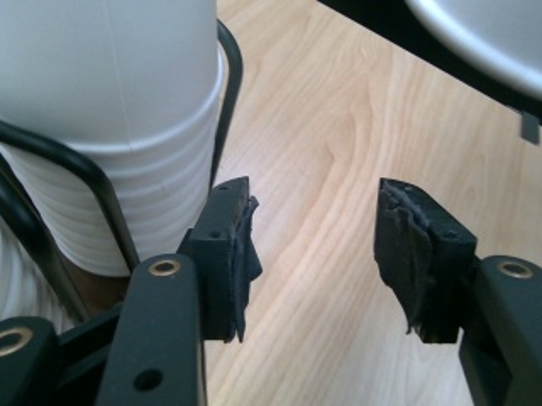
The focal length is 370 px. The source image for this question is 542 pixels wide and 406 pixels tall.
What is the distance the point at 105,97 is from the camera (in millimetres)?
103

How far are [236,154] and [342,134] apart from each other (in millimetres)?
102

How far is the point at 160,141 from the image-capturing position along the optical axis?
4.84 inches

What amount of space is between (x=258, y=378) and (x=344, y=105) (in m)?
0.25

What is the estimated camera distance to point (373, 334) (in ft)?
0.77

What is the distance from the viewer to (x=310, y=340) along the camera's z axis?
8.83 inches

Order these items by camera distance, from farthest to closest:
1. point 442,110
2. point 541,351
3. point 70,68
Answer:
point 442,110 > point 70,68 > point 541,351

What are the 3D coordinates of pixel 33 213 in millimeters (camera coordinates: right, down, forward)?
(-66, 3, 102)

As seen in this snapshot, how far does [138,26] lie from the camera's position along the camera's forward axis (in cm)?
9.2

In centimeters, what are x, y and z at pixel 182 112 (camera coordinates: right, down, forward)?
(-2.9, -3.0, 12.3)

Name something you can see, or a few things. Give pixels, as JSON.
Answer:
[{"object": "black wire holder", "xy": [92, 175]}]

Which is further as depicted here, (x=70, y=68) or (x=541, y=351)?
(x=70, y=68)

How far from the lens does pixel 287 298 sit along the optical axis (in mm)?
236

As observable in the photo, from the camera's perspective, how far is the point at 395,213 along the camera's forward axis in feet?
0.32

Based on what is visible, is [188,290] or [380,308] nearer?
[188,290]

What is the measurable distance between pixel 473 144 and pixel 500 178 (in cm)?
4.2

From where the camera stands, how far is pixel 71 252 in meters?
0.19

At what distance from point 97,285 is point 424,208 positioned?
0.18 m
